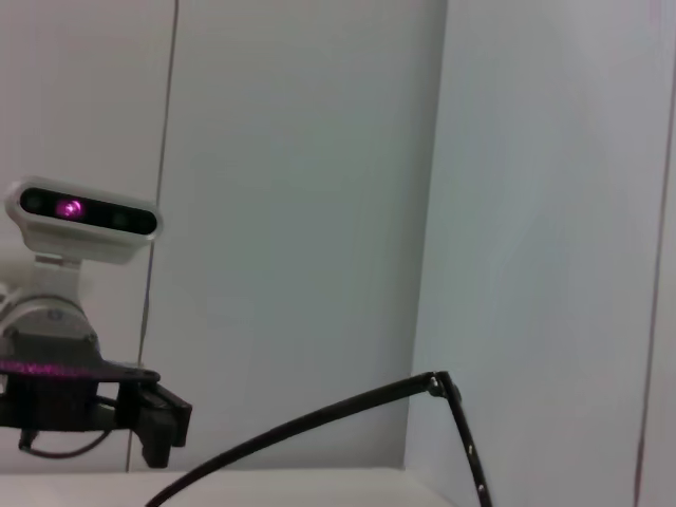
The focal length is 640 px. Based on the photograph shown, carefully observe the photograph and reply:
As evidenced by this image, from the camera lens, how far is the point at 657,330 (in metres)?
0.578

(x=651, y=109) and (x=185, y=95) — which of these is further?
(x=185, y=95)

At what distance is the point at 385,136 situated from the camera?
94.5 cm

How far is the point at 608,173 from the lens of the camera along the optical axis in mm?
650

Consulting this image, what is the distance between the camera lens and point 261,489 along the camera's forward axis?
823mm

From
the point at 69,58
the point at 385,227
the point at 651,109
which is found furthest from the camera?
the point at 385,227

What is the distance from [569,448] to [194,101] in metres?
0.605

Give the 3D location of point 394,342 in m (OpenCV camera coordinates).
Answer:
(0.076, 0.135, 0.984)

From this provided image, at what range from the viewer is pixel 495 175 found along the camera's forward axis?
82.4 centimetres

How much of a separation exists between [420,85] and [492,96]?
5.85 inches

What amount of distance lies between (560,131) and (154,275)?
1.723ft

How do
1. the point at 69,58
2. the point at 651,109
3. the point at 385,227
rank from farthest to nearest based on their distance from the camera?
the point at 385,227 → the point at 69,58 → the point at 651,109

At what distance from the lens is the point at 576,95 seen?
27.73 inches

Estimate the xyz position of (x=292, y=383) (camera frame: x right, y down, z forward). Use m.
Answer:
(-0.077, 0.185, 0.921)

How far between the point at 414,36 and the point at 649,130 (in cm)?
43.6

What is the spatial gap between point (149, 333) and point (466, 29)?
608 millimetres

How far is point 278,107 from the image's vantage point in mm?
875

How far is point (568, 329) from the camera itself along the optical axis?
680 mm

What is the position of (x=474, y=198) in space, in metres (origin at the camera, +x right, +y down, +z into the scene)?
(0.175, -0.077, 0.863)

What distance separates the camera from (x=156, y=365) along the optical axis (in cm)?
84.1

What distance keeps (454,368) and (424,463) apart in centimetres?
15.9

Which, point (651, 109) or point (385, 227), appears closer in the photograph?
point (651, 109)
